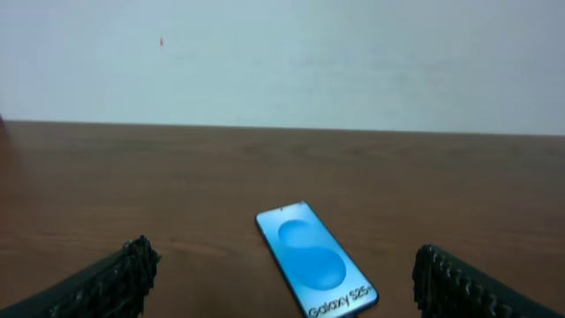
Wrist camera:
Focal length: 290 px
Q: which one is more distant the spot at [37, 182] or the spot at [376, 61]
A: the spot at [376, 61]
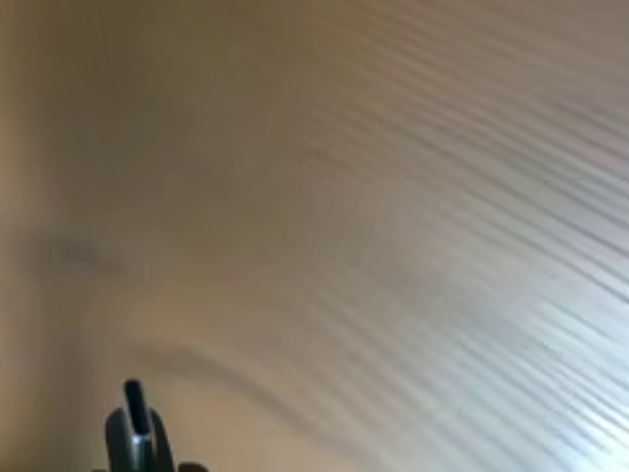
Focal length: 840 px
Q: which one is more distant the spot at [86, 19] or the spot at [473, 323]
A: the spot at [86, 19]
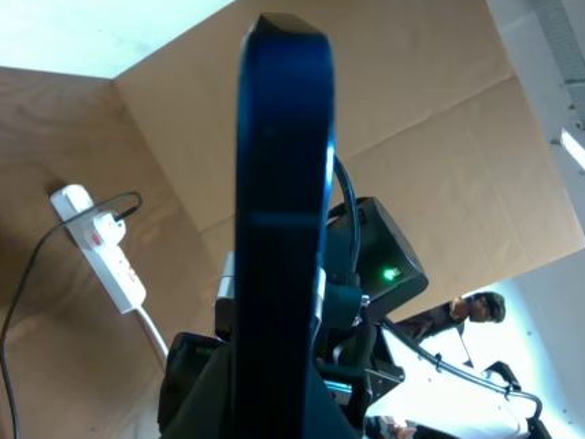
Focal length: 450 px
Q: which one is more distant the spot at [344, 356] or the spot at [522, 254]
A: the spot at [522, 254]
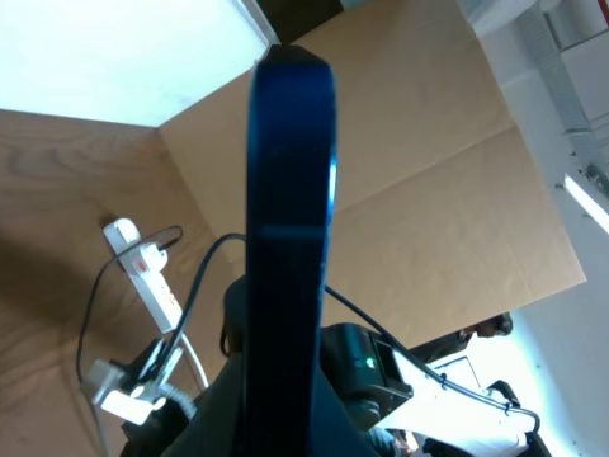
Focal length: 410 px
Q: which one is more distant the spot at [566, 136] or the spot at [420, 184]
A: the spot at [566, 136]
